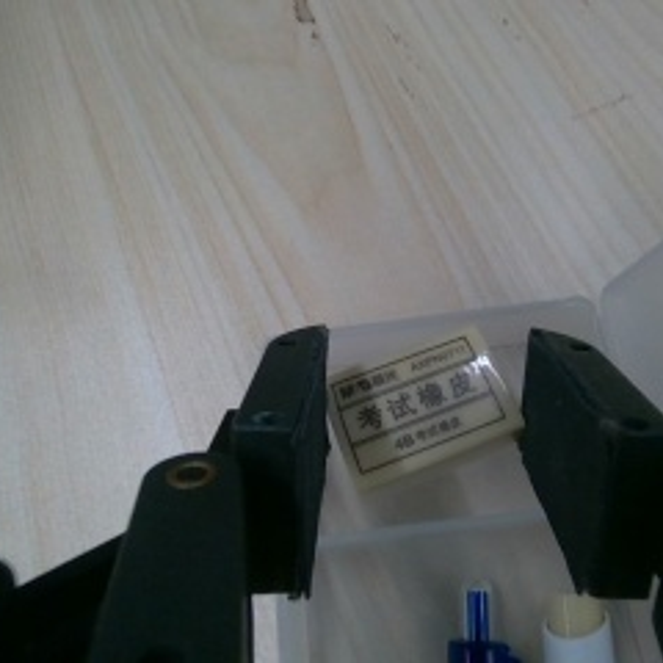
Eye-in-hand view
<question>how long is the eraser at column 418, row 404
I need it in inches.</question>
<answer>That's around 1.0 inches.</answer>
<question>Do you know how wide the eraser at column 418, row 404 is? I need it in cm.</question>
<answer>The eraser at column 418, row 404: about 1.6 centimetres.</answer>
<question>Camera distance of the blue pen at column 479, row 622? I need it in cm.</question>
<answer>Maybe 11.5 centimetres.</answer>
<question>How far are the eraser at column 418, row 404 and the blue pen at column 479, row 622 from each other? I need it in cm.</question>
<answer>Looks like 5.4 centimetres.</answer>
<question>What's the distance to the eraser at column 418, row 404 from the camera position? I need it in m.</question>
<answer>Roughly 0.089 metres from the viewpoint.</answer>
